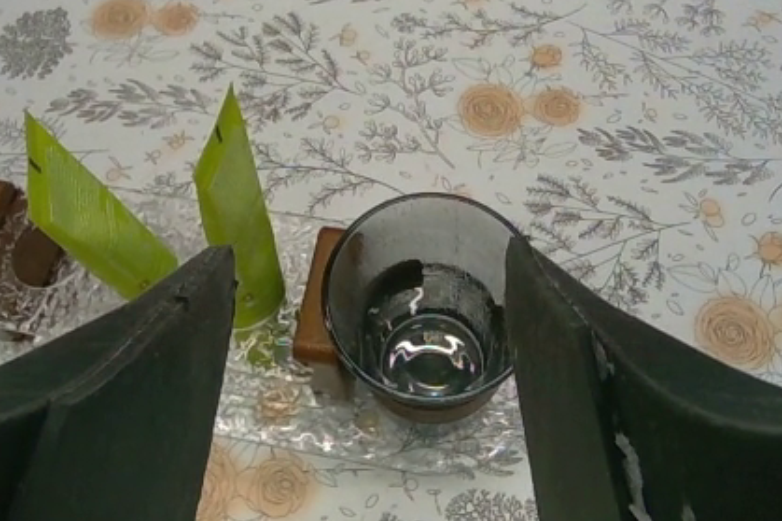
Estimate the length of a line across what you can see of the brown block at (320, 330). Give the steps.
Actual size ≈ 6.8 cm
Opposite edges: (316, 244), (324, 393)
Size in the image = √((324 - 316)² + (393 - 244)²) = 149 px
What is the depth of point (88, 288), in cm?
39.9
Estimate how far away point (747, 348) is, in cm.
36.7
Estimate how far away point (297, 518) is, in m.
0.338
